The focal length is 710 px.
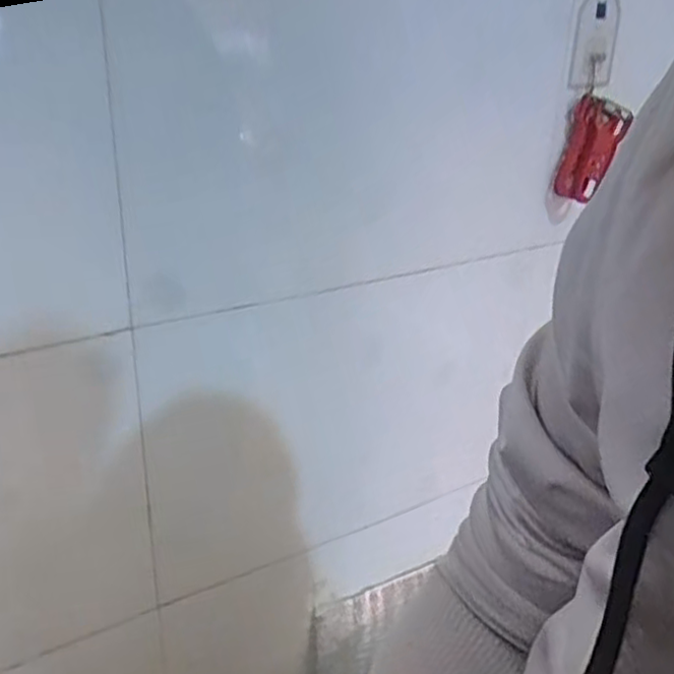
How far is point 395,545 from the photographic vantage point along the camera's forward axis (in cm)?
83.9

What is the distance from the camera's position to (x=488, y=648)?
0.388 meters

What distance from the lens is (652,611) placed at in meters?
0.204

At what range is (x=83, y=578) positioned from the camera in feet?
2.093

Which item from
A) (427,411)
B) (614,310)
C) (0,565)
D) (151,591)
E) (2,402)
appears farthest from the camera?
(427,411)

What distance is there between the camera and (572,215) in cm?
79.0

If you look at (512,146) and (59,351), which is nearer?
(59,351)

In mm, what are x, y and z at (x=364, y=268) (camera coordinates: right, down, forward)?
(25, -63, 656)

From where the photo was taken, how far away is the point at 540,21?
2.164 ft

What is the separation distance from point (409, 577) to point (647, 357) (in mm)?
709

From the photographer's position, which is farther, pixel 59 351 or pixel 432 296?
pixel 432 296

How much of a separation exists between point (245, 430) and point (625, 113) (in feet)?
1.676

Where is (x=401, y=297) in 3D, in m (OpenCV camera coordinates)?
(0.063, -0.039, 0.705)

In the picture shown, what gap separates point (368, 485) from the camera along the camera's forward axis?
79.5 centimetres

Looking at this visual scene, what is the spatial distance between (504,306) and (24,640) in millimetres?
573

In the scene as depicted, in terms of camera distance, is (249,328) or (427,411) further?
(427,411)

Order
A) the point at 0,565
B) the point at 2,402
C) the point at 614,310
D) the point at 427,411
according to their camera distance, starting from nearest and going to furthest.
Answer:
the point at 614,310 → the point at 2,402 → the point at 0,565 → the point at 427,411

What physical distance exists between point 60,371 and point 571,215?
555 millimetres

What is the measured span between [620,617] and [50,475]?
0.490m

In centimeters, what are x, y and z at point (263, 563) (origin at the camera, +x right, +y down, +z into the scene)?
(-7.5, 23.3, 73.9)

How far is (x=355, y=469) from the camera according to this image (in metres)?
0.781

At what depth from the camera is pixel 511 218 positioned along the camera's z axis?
74.7 centimetres

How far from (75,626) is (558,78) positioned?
0.691m
